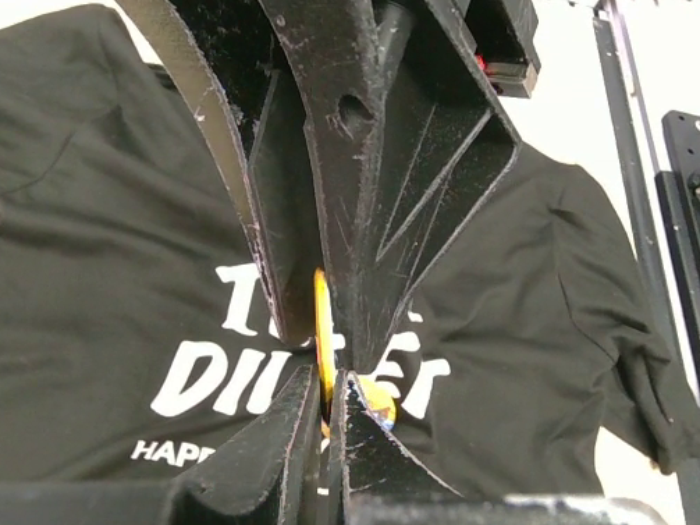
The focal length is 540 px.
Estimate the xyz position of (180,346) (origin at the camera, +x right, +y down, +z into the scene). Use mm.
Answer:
(-98, 48, 312)

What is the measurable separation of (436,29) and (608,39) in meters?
0.55

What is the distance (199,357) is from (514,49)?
0.790ft

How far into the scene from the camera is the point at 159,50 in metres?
0.13

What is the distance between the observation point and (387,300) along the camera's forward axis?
150mm

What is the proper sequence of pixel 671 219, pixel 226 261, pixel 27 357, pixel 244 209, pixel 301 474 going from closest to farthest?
pixel 301 474 < pixel 244 209 < pixel 27 357 < pixel 226 261 < pixel 671 219

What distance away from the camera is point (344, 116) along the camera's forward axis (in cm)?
10.8

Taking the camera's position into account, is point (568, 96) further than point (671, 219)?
Yes

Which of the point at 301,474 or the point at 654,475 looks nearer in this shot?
the point at 301,474

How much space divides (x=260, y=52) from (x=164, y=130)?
258mm

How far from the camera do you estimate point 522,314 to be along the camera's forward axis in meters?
0.37

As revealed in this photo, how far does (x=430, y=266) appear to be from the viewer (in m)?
0.16

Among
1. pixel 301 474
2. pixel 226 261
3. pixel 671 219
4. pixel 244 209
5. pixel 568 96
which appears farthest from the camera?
pixel 568 96

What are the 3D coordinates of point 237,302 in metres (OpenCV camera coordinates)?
(-0.068, 0.025, 0.328)

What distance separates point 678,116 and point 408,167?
48.0cm

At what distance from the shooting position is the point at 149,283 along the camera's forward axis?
12.71 inches

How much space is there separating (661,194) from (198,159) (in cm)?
38.3

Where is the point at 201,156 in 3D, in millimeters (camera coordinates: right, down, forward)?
(-97, -69, 360)

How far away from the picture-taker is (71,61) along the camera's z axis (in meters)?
0.38

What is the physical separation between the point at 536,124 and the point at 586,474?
293 mm

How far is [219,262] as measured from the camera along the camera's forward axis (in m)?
0.33

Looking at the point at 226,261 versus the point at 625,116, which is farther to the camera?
the point at 625,116

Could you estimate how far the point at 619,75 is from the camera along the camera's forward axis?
0.54 meters
